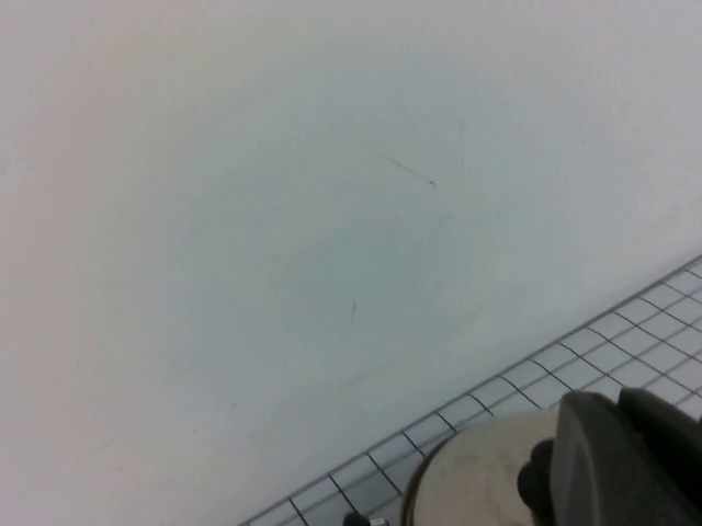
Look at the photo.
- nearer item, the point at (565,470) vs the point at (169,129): The point at (565,470).
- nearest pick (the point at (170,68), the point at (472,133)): The point at (170,68).
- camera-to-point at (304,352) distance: 60.0 cm.
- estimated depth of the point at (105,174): 42.6 cm.
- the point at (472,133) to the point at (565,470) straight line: 50.0 cm.
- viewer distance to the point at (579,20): 57.9 cm.
